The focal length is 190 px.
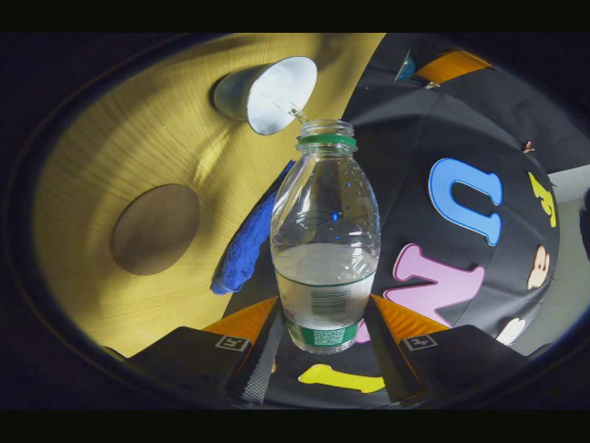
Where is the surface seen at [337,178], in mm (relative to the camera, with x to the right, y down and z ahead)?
(21, -25, 91)

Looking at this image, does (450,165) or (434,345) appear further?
(450,165)

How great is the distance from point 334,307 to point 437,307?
449mm

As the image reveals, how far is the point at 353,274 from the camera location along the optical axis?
0.092 m

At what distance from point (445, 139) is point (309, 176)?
0.676 m

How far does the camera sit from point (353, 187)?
91 millimetres

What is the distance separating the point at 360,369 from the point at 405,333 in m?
0.455

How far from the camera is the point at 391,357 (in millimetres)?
53

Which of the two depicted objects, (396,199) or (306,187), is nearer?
(306,187)

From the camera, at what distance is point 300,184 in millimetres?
96

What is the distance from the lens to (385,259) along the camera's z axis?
0.407m

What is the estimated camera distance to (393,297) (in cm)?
36.7

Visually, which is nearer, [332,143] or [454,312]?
[332,143]

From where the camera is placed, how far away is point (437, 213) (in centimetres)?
40.9

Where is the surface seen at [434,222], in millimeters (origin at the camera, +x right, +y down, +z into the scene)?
(379, -6, 406)

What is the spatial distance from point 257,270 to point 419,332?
43.9 cm

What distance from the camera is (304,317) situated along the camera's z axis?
0.104 meters

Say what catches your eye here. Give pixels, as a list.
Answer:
- tilted water bottle [324, 245]
